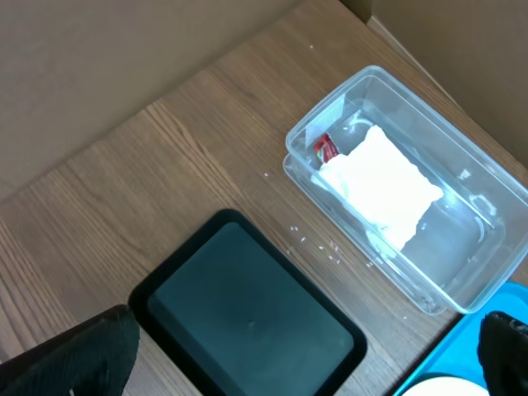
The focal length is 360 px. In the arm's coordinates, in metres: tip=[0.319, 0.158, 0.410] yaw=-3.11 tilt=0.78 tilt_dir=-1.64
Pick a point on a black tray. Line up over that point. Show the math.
Black tray: at (244, 323)
Spot straight below the gripper: (277, 319)
Gap right in the image ≈ -0.044 m
Gap up in the image ≈ -0.007 m
Image right, in the arm's axes = (cos(yaw), sin(yaw)) = (cos(-3.11), sin(-3.11)) = (-1.000, -0.032)
Image up, in the arm's axes = (-sin(yaw), cos(yaw)) = (0.032, -1.000)
Move = gap right * image right + gap up * image up = -0.044 * (-1.000, -0.032) + (-0.007) * (0.032, -1.000) = (0.044, 0.008) m
Goal = tip + move = (0.319, 0.158) + (0.044, 0.008) = (0.363, 0.166) m
Length of the move = sqrt(0.044^2 + 0.008^2) = 0.045 m
Already lined up (within 0.02 m)? 0.045 >= 0.02, so no
